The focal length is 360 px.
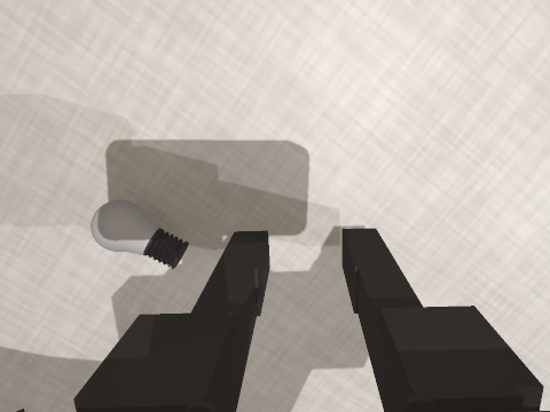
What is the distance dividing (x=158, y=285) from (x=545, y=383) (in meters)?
0.211

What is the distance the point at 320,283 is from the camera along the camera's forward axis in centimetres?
17.6

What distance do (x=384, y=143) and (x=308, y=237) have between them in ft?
0.182

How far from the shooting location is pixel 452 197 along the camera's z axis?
0.162 meters

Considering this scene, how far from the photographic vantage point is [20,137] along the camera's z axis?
0.549 ft

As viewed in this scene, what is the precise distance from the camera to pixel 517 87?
149mm

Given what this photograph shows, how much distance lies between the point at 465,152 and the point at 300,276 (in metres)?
0.096

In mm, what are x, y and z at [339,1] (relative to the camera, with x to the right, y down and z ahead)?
(27, -83, 145)

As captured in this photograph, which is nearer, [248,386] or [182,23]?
[182,23]

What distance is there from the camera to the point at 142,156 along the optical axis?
16.6 centimetres

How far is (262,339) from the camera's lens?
186 mm

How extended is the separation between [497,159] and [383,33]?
7.6 centimetres

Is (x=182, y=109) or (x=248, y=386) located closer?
(x=182, y=109)

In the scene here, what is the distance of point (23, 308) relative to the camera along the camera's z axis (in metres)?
0.188

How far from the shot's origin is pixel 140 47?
0.508ft

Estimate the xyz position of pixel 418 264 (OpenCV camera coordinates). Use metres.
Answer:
(0.070, 0.029, 0.171)

